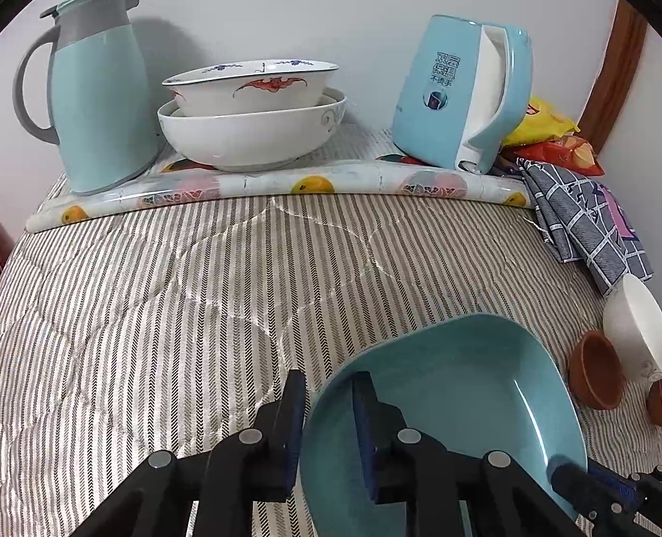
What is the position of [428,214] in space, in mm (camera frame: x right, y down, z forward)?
(96, -55, 281)

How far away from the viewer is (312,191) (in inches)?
10.44

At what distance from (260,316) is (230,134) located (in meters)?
0.147

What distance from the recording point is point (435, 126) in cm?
30.0

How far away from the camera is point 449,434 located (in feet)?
0.453

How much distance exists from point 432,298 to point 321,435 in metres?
0.138

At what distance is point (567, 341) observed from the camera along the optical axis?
0.672 ft

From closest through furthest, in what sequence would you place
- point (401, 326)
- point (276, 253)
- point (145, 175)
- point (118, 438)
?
1. point (118, 438)
2. point (401, 326)
3. point (276, 253)
4. point (145, 175)

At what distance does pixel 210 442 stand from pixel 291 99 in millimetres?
260

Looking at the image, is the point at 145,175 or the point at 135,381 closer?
the point at 135,381

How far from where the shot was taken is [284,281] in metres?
0.210

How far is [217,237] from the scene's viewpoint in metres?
0.229

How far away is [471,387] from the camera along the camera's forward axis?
149mm

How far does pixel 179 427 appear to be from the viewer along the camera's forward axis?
135 mm

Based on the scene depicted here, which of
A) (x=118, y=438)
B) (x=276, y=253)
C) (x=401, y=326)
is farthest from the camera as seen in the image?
(x=276, y=253)

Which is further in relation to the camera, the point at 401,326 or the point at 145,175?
the point at 145,175

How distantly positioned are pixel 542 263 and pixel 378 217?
192 mm

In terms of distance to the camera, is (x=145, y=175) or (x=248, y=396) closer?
(x=248, y=396)

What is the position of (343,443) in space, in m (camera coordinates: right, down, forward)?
(0.006, 0.079, 0.119)

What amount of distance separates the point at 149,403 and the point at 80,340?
0.271ft

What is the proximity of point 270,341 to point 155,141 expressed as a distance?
0.960 ft

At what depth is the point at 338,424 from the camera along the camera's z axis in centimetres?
12.3

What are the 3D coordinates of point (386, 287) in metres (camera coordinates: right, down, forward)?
(0.041, 0.014, 0.216)
